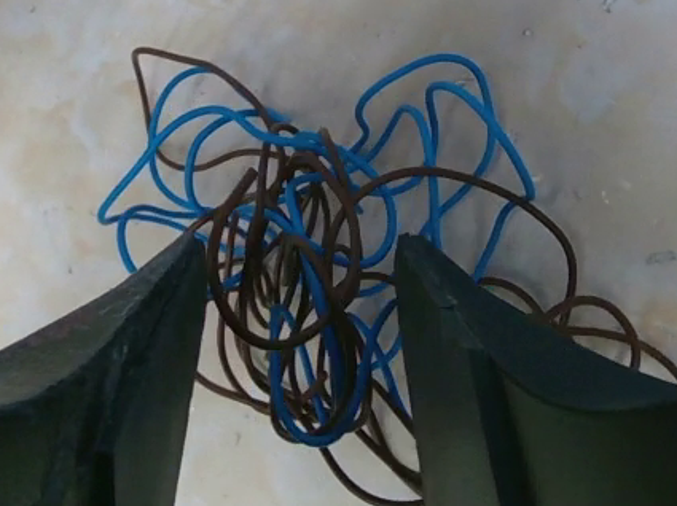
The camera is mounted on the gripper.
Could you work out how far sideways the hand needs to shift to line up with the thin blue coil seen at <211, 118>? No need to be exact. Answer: left 3 centimetres
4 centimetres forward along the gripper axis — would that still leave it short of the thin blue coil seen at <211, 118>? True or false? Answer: true
